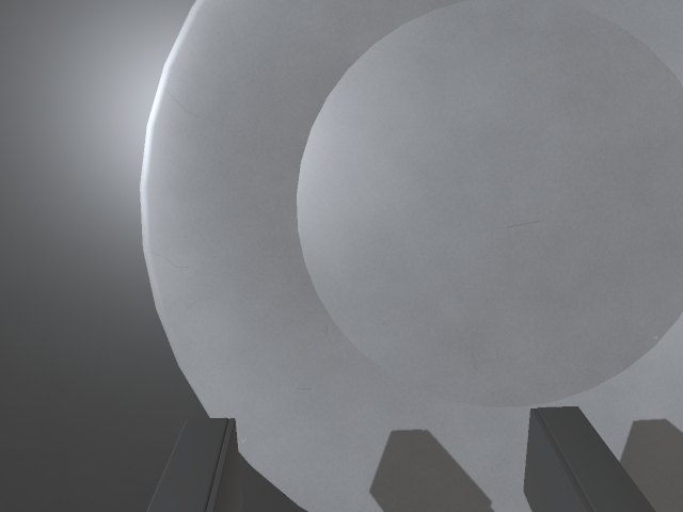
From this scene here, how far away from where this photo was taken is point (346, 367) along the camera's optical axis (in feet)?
0.740

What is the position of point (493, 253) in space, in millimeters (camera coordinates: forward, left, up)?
(219, -52, 1)

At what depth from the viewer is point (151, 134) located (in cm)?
21.8

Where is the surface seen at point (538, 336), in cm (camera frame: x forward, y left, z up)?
(21.8, -6.7, -2.8)

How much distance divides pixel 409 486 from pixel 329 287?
0.073m

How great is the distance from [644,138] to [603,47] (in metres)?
0.033

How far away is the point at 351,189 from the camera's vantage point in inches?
8.84

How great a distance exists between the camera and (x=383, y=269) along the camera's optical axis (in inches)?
8.83

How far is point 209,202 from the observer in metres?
0.223

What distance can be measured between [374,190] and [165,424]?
0.390 ft

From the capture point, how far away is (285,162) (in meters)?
0.226

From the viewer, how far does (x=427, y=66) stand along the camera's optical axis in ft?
0.718

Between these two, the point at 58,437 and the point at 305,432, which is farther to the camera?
the point at 58,437

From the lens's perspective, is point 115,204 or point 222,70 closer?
point 222,70

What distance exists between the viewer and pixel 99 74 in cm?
24.1

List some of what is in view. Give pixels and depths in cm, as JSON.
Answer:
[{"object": "plate", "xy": [423, 239], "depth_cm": 22.2}]

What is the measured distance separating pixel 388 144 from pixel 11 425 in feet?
0.604
